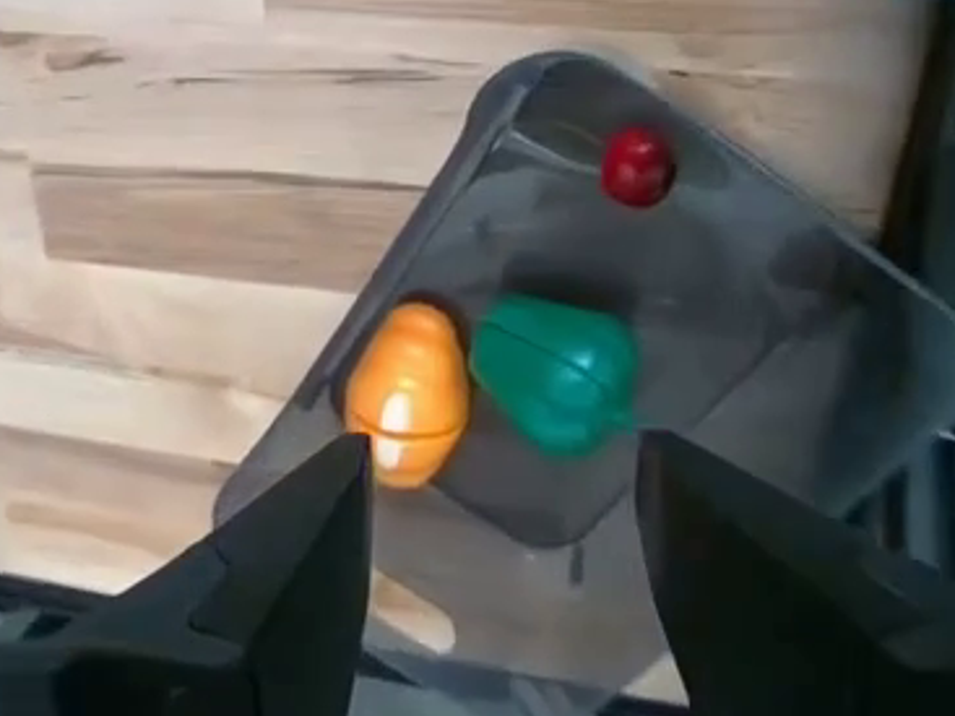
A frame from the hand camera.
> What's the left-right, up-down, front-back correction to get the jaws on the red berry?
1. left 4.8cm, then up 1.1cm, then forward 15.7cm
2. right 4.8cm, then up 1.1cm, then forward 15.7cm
2. right 4.8cm, then up 1.1cm, then forward 15.7cm
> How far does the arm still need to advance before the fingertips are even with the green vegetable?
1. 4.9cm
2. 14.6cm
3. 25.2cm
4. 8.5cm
2. 14.6cm
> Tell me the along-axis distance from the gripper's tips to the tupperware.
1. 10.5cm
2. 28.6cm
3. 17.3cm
3. 17.3cm
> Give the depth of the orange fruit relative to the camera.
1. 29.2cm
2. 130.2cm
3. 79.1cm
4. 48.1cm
1. 29.2cm
